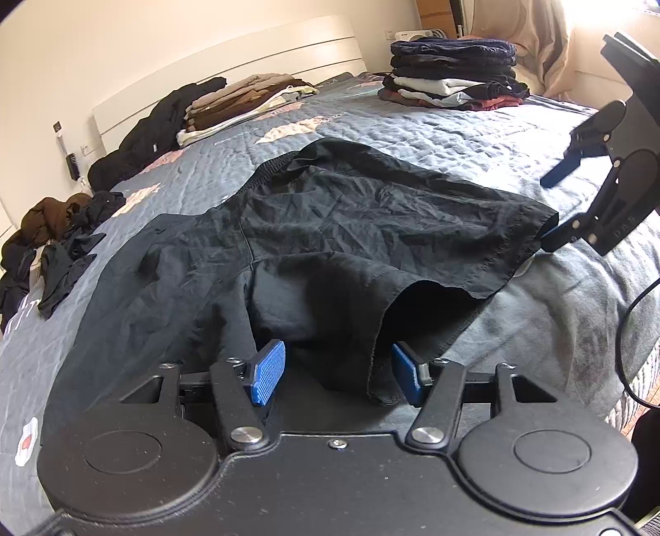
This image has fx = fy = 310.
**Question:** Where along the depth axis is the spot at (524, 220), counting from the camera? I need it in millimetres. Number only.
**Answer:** 224

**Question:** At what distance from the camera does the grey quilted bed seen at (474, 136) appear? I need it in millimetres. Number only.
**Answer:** 457

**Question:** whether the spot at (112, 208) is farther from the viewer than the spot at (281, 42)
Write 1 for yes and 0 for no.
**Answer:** 0

